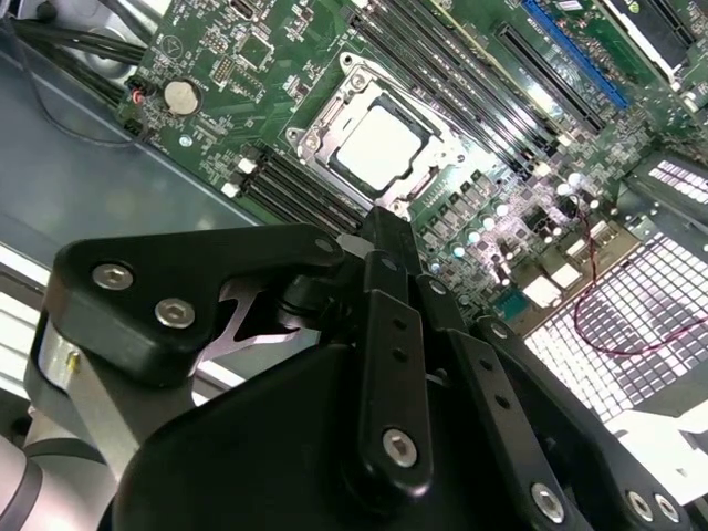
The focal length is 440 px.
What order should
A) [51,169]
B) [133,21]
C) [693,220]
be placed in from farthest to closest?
[133,21] > [693,220] > [51,169]

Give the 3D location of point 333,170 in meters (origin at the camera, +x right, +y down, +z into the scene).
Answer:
(-0.013, -0.060, 0.289)

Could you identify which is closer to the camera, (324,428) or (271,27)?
(324,428)

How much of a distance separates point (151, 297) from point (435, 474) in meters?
0.055

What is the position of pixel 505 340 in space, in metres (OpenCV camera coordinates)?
(0.040, 0.021, 0.116)

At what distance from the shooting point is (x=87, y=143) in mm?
247

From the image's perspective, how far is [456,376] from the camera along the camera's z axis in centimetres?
9.1

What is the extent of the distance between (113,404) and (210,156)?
24.7cm

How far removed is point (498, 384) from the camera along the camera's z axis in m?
0.088

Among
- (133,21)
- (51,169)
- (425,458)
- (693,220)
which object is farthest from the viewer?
(133,21)

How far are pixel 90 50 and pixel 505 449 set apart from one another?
1.023 feet

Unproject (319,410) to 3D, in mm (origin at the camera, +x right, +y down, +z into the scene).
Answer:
(-6, 25, 73)

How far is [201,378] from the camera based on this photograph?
0.180m

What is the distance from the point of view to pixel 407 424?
2.67 inches

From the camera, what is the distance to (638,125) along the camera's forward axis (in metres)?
0.278

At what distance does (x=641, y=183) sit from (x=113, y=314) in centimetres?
31.9

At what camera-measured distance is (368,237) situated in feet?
0.482

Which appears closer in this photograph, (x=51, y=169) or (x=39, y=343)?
(x=39, y=343)

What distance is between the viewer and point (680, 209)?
0.808 ft

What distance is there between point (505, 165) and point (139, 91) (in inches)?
9.07

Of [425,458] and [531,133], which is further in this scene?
[531,133]

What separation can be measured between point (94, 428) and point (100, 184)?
0.641ft

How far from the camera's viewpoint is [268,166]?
288mm
